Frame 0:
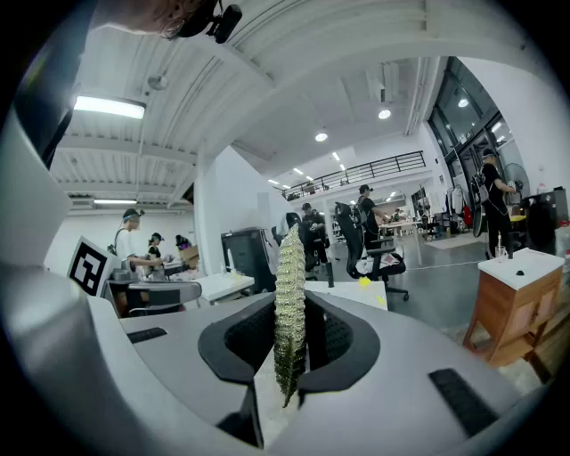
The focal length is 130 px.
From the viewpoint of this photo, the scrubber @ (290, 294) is eight centimetres away.
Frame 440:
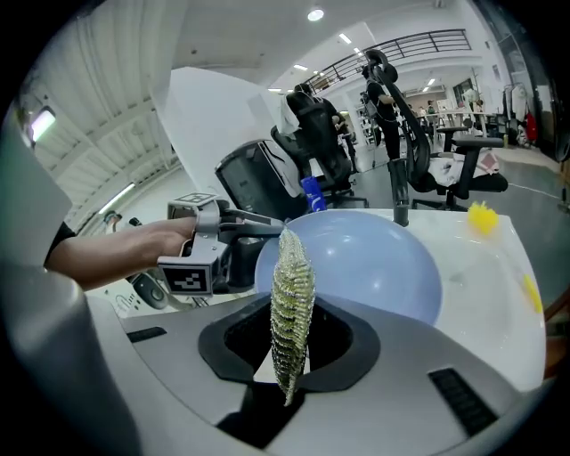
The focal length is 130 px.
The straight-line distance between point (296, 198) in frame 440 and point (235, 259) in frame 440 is one hundred fifty-one centimetres.
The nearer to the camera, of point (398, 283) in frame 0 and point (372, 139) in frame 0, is point (398, 283) in frame 0.
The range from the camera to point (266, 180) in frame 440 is one hundred thirty-five centimetres.
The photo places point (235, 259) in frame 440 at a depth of nineteen centimetres.
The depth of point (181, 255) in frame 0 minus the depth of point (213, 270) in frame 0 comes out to sixty-one centimetres.
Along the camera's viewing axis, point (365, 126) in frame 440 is three hundred ninety-one centimetres out.
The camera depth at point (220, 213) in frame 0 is two hundred twenty-three centimetres.
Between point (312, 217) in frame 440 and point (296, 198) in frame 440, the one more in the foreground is point (312, 217) in frame 440.
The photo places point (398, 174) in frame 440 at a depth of twenty-five centimetres.
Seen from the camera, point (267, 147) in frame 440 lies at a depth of one hundred thirty-four centimetres.
